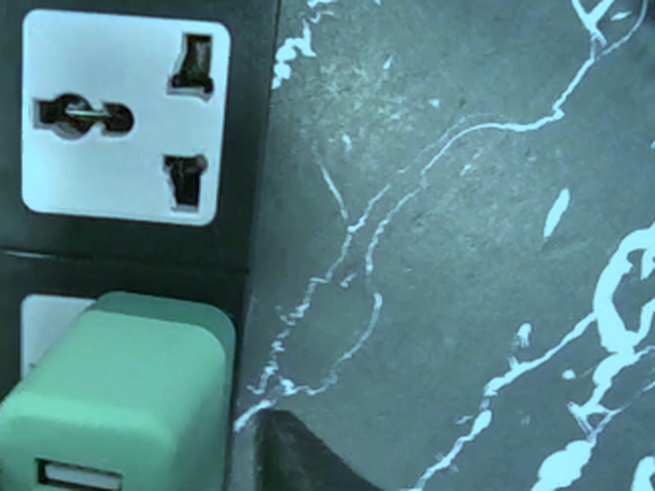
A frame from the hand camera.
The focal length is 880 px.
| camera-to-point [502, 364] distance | 21 centimeters |
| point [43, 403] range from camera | 11 centimeters |
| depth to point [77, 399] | 11 centimeters |
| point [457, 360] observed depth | 21 centimeters |
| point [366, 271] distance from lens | 20 centimeters |
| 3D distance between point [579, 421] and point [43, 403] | 14 centimeters |
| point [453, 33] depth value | 19 centimeters |
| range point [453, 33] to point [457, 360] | 7 centimeters |
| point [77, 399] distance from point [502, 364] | 12 centimeters |
